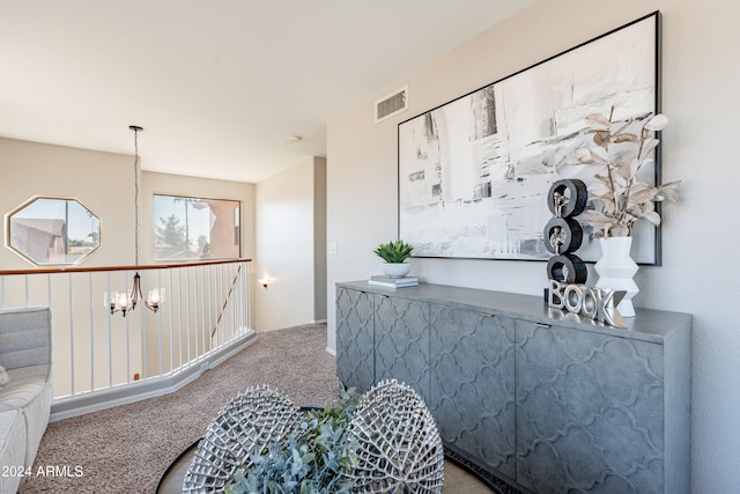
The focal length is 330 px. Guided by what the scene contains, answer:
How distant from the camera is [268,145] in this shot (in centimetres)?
422

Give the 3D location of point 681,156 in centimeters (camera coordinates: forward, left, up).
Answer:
(129, -121, 35)

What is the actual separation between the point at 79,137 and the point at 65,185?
81 cm

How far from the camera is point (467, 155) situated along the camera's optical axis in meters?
2.07

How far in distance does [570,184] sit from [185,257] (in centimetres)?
616

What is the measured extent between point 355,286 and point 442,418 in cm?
98

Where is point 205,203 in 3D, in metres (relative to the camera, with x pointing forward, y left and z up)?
(6.21, 3.08, 0.82)

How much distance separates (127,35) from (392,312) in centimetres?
233

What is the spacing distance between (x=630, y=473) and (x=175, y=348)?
6.47 meters

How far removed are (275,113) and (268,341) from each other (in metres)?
2.53

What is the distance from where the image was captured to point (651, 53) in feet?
4.42

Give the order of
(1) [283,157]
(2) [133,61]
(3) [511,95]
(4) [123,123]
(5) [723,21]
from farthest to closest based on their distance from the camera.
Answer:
(1) [283,157], (4) [123,123], (2) [133,61], (3) [511,95], (5) [723,21]

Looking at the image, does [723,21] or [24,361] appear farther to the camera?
[24,361]

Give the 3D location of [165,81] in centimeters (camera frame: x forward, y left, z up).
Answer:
(260, 159, 129)

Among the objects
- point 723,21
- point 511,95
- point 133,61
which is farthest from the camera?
point 133,61

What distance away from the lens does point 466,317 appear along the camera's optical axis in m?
1.55

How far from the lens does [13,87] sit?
105 inches

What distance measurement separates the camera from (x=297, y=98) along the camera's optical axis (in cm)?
293

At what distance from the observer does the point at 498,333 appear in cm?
142

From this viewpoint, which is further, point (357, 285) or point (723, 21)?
point (357, 285)

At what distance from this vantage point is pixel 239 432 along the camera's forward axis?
0.77 meters

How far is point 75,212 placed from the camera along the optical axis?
4406mm
